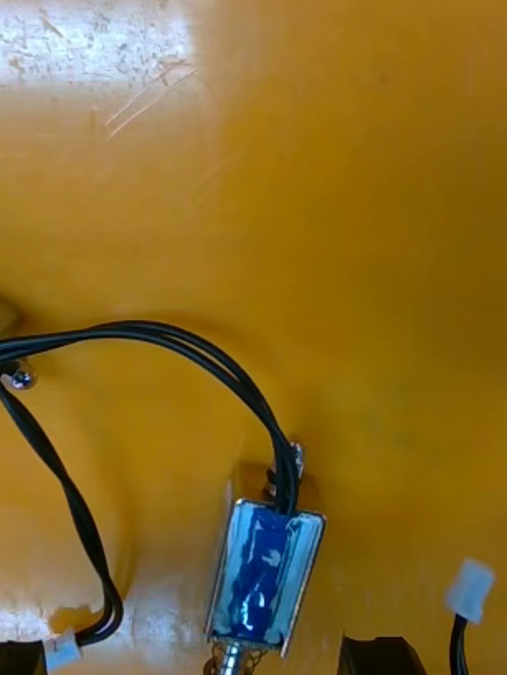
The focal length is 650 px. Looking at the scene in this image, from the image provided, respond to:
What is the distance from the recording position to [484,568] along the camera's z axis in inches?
4.87

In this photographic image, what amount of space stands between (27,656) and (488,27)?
116 millimetres

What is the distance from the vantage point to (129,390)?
0.116 m

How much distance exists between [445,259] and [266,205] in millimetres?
30

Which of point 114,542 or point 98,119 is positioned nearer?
point 98,119

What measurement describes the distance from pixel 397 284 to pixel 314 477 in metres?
0.038

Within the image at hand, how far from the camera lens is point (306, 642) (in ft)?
0.432

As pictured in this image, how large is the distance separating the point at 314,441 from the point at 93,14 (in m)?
0.080

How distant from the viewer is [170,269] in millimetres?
110

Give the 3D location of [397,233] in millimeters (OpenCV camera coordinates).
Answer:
(23, -17, 108)

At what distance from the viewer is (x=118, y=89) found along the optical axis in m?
0.102

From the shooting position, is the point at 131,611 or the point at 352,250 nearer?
the point at 352,250

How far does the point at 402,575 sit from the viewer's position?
12.6 cm

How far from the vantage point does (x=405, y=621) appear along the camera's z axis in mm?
129

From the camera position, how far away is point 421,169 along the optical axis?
10.5 centimetres

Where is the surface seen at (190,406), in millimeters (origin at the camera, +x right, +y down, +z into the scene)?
(-11, 13, 117)

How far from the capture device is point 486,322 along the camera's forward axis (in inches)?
4.40

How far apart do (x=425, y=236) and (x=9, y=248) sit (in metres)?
0.070

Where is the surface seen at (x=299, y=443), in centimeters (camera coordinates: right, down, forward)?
(0.8, 1.9, 11.9)

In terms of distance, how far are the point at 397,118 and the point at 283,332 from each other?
0.126ft
